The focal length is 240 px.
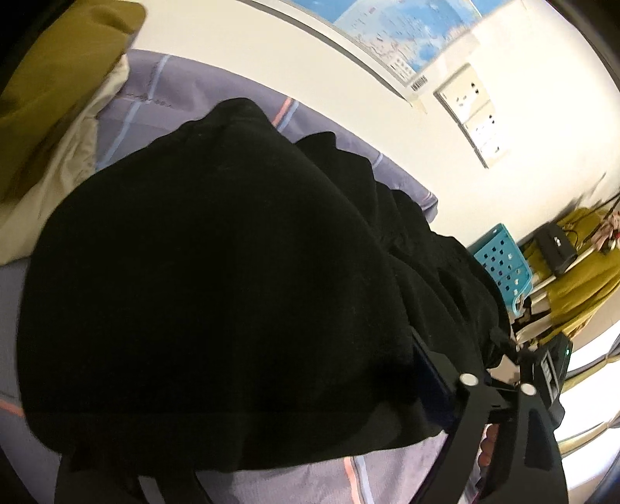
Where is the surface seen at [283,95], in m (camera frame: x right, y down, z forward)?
(-0.032, -0.209, 0.237)

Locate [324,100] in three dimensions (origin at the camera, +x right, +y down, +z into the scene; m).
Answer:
(0.019, -0.216, 0.256)

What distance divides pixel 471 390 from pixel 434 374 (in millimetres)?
17

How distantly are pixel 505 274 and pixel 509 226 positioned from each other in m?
0.20

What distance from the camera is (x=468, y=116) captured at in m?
0.28

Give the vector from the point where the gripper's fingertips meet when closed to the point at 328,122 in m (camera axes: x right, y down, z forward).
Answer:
(0.025, -0.229, 0.147)

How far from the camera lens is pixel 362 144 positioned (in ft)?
1.04

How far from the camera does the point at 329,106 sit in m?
0.26

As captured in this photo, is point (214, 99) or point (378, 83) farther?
point (378, 83)

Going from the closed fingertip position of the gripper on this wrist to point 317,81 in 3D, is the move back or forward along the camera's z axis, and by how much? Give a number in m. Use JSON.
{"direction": "forward", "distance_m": 0.100}

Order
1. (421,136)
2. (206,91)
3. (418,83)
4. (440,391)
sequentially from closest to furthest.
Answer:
(440,391)
(206,91)
(418,83)
(421,136)

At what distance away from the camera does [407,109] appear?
0.27 m

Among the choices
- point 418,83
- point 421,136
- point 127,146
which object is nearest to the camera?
point 127,146

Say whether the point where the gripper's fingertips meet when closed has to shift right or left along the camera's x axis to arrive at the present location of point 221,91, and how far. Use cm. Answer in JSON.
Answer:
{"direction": "left", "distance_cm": 9.9}

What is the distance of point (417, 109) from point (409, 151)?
8.2 centimetres

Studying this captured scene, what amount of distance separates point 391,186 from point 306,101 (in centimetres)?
20.9

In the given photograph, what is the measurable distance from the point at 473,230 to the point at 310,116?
62.0cm

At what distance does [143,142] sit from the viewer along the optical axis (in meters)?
0.14

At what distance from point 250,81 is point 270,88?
28 millimetres

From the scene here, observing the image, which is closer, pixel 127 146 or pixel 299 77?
pixel 127 146

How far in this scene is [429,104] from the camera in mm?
263

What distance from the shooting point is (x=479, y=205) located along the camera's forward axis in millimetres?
501

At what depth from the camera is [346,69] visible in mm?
218

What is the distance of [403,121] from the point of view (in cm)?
29.3

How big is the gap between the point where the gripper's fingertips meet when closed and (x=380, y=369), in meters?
0.05

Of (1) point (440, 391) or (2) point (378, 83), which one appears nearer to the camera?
(1) point (440, 391)

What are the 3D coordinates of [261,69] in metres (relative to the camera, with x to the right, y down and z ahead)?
(-0.057, -0.230, 0.204)
